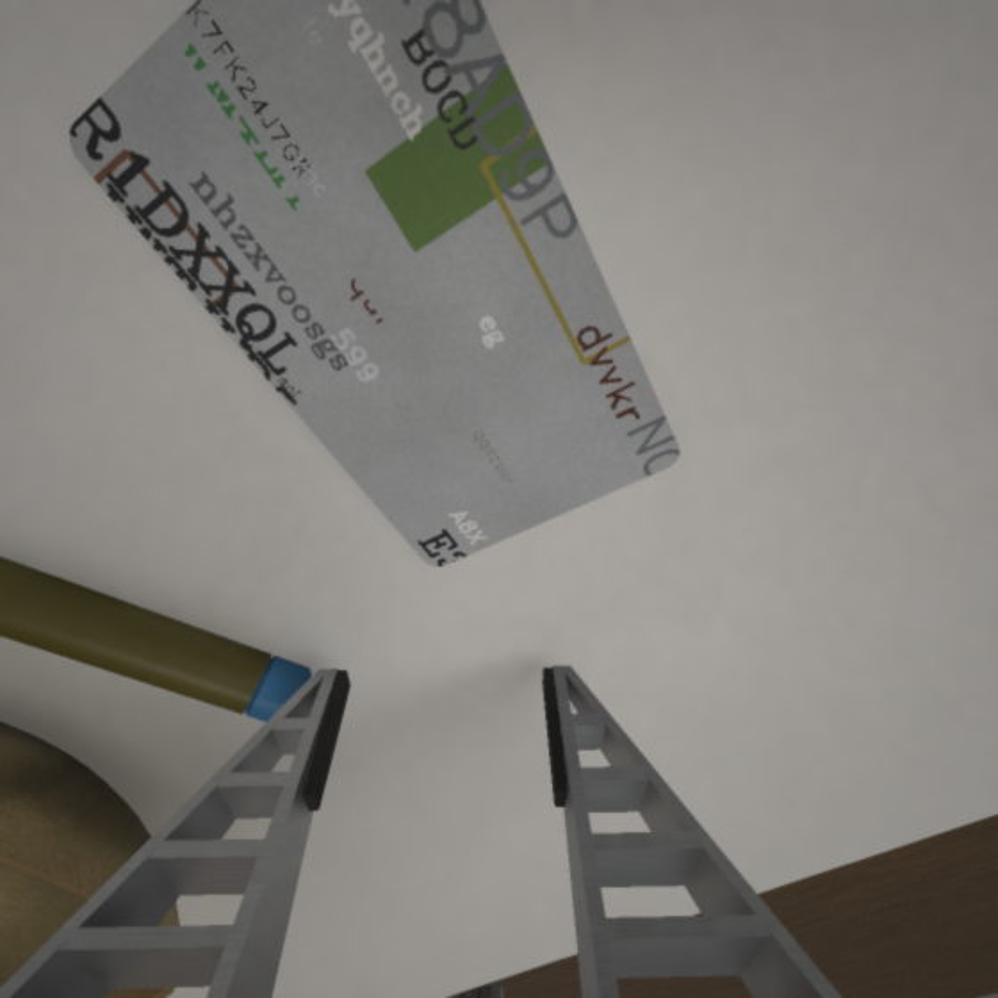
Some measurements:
The marker, left or right of the fingertips, and how much?
a) right by 6 cm b) left by 6 cm
b
how much further does the gripper need to advance to be level with the spot at pixel 34,328
A rough figure will do.
1 cm
gap between jaw tips and the card?
a) 9 cm b) 6 cm
a
How far apart sideways are the gripper tips and the spot at pixel 34,328, and in what direction?
a) right by 6 cm b) left by 6 cm
b
L/R offset to the spot at pixel 535,654 from the tips?
a) right by 2 cm b) left by 2 cm
a
How far must the arm move sideways so the gripper is aligned with the spot at pixel 173,282?
a) right by 4 cm b) left by 4 cm
b
